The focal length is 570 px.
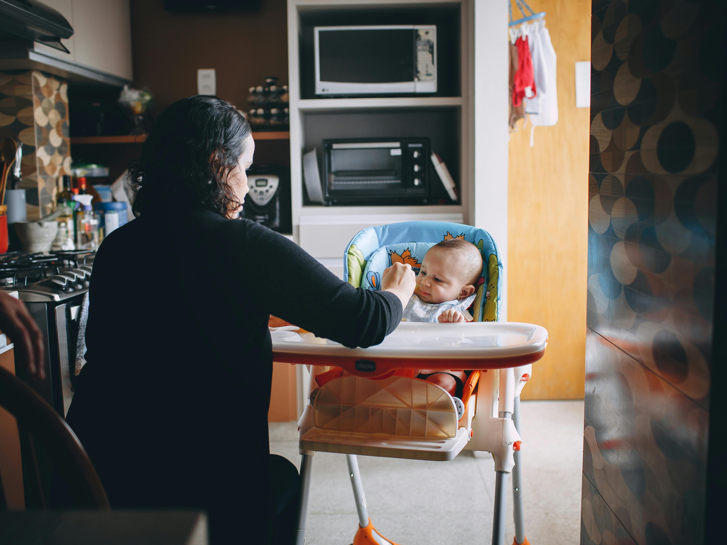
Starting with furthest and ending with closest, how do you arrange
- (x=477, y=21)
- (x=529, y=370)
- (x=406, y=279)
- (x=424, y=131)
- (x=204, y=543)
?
(x=424, y=131) > (x=477, y=21) > (x=529, y=370) > (x=406, y=279) > (x=204, y=543)

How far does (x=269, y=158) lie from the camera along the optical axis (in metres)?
3.02

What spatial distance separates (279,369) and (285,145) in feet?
3.84

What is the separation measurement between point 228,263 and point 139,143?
2.03 m

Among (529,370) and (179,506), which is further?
(529,370)

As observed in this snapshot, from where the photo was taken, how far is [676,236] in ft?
2.47

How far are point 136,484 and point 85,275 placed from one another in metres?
1.09

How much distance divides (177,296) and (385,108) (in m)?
1.89

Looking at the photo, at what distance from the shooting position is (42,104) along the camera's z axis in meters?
2.40

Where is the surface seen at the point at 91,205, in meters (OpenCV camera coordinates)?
(-1.26, -0.31, 2.63)

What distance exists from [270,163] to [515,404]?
74.9 inches

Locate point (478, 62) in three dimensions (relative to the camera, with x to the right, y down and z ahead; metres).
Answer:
(0.47, -0.86, 2.34)

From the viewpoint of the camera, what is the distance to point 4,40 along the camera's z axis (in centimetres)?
201

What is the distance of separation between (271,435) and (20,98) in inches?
69.3

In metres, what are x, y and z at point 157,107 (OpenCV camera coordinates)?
(-1.07, -0.86, 2.96)

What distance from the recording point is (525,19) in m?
2.55

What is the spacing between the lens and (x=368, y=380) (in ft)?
4.16

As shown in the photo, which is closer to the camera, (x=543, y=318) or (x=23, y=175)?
(x=23, y=175)

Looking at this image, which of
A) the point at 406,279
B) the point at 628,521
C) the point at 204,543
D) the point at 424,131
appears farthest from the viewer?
the point at 424,131

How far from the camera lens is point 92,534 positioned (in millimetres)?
582

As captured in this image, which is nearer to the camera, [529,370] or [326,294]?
[326,294]

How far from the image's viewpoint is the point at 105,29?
257 centimetres

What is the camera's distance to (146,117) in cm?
279
